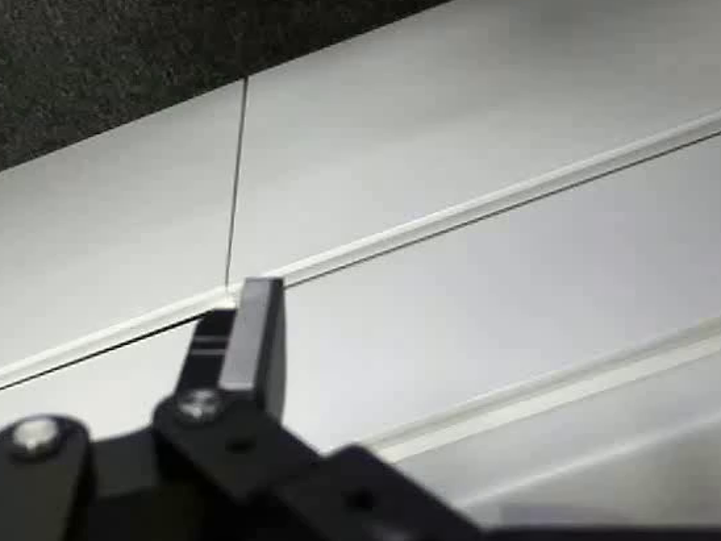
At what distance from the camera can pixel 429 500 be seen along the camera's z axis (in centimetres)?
9.6

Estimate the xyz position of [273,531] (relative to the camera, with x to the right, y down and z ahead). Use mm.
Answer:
(-9, 26, 98)

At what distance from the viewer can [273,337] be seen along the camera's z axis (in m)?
0.141

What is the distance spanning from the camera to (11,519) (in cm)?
9.7

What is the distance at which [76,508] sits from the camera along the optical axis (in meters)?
0.101

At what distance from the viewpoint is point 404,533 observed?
9.1 cm

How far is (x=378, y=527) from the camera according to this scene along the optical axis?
0.300 ft

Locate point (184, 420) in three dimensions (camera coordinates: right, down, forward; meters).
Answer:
(-0.021, 0.017, 0.114)

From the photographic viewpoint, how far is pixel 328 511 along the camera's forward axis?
0.307ft

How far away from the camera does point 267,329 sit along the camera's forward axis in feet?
0.458

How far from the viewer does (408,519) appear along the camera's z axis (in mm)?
93
